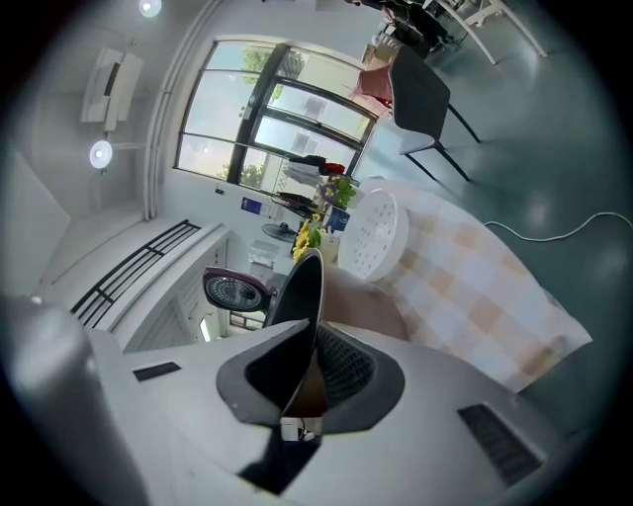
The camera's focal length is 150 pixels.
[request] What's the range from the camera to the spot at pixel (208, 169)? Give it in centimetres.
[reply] The camera is 283 centimetres from the spot at pixel (208, 169).
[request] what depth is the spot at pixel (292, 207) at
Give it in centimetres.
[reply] The depth is 317 centimetres.
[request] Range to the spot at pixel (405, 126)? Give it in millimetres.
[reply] The camera is 492 millimetres from the spot at pixel (405, 126).
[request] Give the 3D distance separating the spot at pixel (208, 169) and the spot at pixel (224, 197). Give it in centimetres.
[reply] The distance is about 85 centimetres.
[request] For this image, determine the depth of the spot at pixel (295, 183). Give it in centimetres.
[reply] Somewhere near 308 centimetres.
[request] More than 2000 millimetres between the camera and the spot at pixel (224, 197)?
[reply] Yes
